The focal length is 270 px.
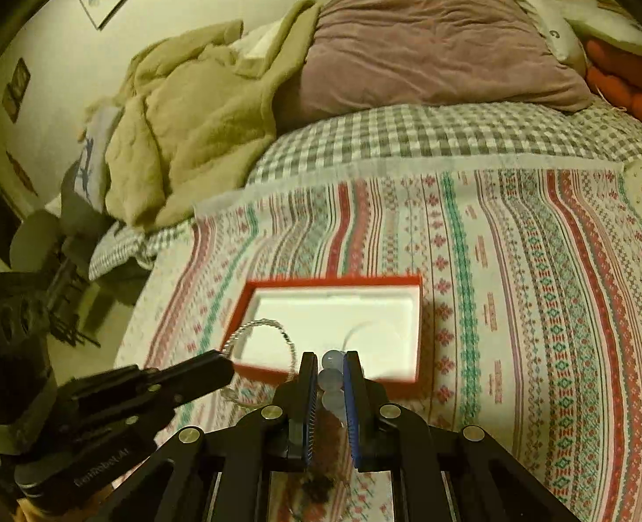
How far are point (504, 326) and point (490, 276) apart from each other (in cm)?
5.8

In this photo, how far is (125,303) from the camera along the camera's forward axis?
1.075 meters

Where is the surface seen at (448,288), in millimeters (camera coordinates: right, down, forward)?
(131, 26, 256)

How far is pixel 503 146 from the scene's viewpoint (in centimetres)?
32.3

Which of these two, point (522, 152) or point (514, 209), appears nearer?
point (514, 209)

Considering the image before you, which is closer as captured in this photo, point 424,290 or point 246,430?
point 246,430

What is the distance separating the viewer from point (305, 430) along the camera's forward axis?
70 mm

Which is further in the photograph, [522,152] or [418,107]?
[418,107]

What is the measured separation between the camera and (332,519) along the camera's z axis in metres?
0.148

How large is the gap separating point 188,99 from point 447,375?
883mm

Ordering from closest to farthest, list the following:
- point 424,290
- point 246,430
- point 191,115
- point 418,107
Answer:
point 246,430, point 424,290, point 418,107, point 191,115

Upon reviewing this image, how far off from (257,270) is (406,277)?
21.2cm

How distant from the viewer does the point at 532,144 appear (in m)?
0.304

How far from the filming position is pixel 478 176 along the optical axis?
0.311 m

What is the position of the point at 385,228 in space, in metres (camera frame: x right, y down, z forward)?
(0.081, -0.042, 0.338)

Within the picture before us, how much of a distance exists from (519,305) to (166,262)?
653 mm

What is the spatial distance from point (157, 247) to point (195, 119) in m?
0.365

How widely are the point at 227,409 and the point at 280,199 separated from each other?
0.310 metres

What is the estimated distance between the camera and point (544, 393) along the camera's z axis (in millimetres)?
149

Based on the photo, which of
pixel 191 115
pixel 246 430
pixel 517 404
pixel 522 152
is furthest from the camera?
pixel 191 115

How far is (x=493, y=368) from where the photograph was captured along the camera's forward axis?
0.187 metres

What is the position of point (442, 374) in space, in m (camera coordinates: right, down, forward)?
(0.106, 0.097, 0.204)

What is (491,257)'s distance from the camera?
0.252 m
